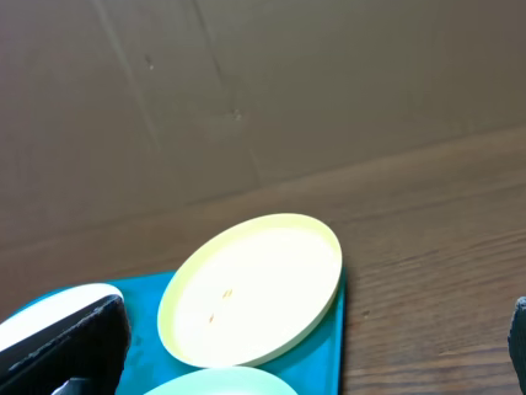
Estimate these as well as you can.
Which one, up or down in the camera frame, makes the tool point straight at the turquoise tray at pixel x=305, y=366?
A. up B. down
B
What lateral correction lines the TCP up with the turquoise tray at pixel x=305, y=366?
1.0 centimetres to the left
Measured only along the gripper's pointing direction, how far away from the fingertips is the turquoise tray at pixel x=305, y=366?
A. 9.1 centimetres B. 14.8 centimetres
B
